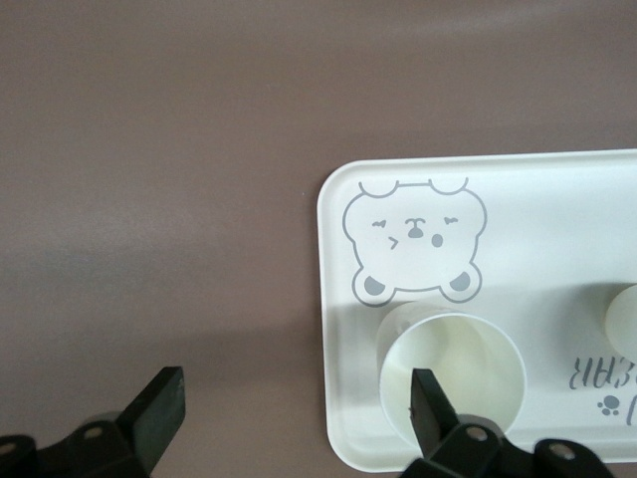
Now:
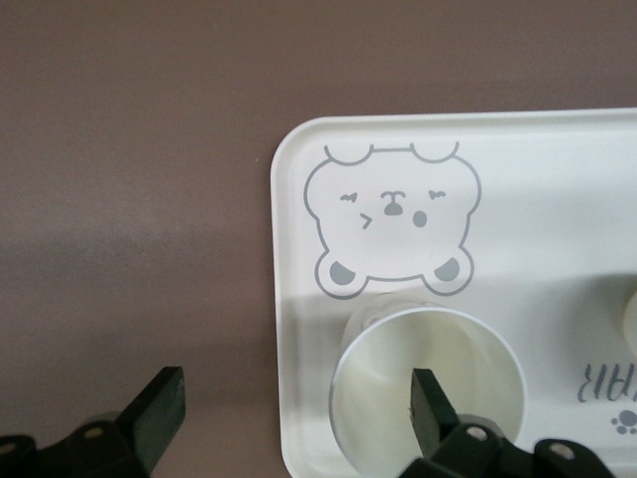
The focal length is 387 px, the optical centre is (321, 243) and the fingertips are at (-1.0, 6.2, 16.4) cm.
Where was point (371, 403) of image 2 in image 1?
[401, 392]
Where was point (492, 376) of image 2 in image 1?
[498, 366]
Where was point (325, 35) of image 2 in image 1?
[360, 93]
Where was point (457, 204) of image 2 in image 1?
[467, 228]
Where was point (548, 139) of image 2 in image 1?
[540, 175]
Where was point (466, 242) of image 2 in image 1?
[475, 259]
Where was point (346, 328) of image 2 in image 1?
[379, 331]
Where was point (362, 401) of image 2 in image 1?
[394, 391]
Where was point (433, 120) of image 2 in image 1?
[447, 162]
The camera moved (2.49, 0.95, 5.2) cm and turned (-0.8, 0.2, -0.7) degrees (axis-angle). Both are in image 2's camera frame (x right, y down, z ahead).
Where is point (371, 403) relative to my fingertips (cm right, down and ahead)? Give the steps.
Match in image 1: (401, 392)
Lens distortion: small
Corrected for the turn = (401, 392) rotated by (0.8, -0.2, 0.7) degrees = (397, 387)
Parallax in x = 397 - 371 = 26 px
Pixels from centre = 397 - 321 = 76 px
Depth = (focal length · move right - pixels from centre · move ahead) / parallax = (387 · 2.49 - 76 · 5.2) / 26 = (963.63 - 395.2) / 26 = 568.43 / 26 = 21.9 cm
Right of the camera = (x - centre x) · depth / focal length = (371 - 321) · 21.9 / 387 = 2.8 cm
Down from the camera = (y - centre y) · depth / focal length = (403 - 243) · 21.9 / 387 = 9.1 cm
From the fingertips = (right, down, depth) - fingertips = (2.8, 9.1, 21.9) - (-1.0, 6.2, 16.4) = (3.8, 2.9, 5.5) cm
Between the fingers? no
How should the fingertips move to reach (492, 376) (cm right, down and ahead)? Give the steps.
Match in image 1: (498, 366)
Lens distortion: small
Corrected for the turn = (498, 366) rotated by (0.8, -0.2, 0.7) degrees = (494, 362)
Parallax in y = 362 - 376 = -14 px
Pixels from centre = 362 - 243 = 119 px
Depth = (focal length · move down - pixels from centre · move ahead) / parallax = (387 · 0.95 - 119 · 5.2) / (-14) = (367.65 - 618.8) / (-14) = -251.15 / (-14) = 17.9 cm
Right of the camera = (x - centre x) · depth / focal length = (492 - 321) · 17.9 / 387 = 7.9 cm
Down from the camera = (y - centre y) · depth / focal length = (376 - 243) · 17.9 / 387 = 6.2 cm
From the fingertips = (right, down, depth) - fingertips = (7.9, 6.2, 17.9) - (-1.0, 6.2, 16.4) = (8.9, 0.0, 1.5) cm
Between the fingers? no
